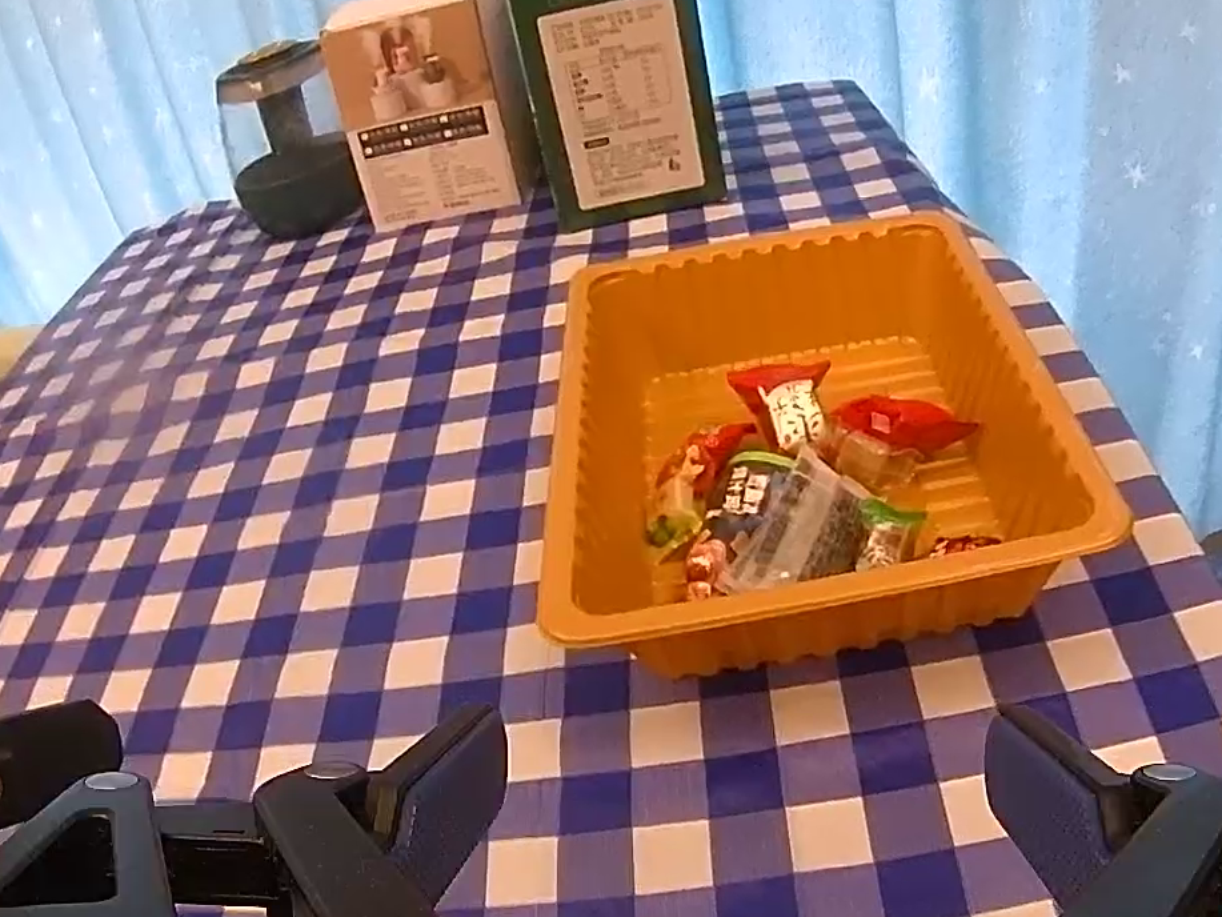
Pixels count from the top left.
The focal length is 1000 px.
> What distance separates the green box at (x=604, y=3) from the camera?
62.1 centimeters
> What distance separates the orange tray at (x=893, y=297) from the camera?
55.4 centimeters
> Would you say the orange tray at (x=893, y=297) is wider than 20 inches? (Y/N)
N
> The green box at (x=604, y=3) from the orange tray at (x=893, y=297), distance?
29.3 centimeters
